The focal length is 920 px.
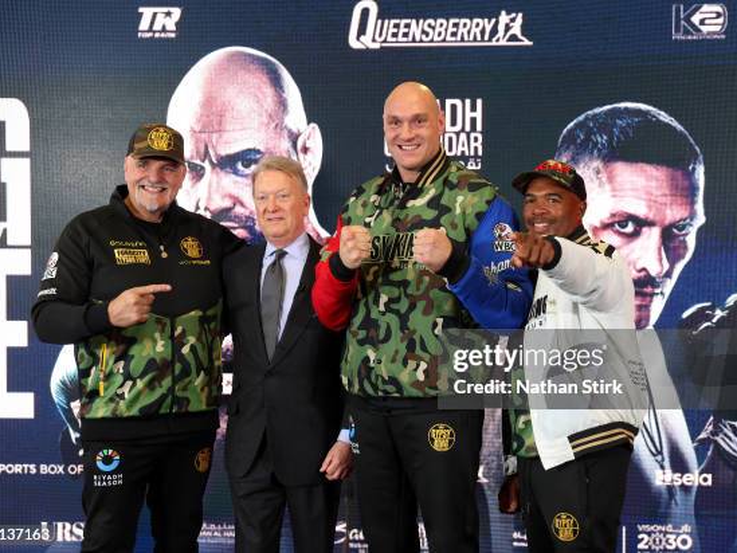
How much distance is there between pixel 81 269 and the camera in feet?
8.57

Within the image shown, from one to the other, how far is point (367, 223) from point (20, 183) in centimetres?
178

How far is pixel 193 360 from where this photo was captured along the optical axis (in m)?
2.64

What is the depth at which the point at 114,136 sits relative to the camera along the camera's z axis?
3.63 metres

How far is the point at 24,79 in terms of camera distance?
3616mm

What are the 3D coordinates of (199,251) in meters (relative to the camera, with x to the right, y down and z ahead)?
(-0.50, -0.07, 2.74)

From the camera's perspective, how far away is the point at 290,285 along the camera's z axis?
8.75ft

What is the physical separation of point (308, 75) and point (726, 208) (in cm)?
167

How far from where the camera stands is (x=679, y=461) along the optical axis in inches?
136

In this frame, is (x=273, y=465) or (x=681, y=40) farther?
(x=681, y=40)

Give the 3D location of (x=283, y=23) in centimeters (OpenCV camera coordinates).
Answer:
(-33, -98, 357)

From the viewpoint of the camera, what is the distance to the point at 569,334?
225 cm

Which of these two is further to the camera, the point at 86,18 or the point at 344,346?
the point at 86,18

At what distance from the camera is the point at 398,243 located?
94.9 inches

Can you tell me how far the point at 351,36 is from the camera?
11.6 ft

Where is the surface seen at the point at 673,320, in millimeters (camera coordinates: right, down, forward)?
(1148, 164, 3475)

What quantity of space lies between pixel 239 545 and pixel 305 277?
2.64ft

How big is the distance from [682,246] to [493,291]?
1487 mm

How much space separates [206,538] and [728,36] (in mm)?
2778

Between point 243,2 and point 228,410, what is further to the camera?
point 243,2

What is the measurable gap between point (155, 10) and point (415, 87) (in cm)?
158
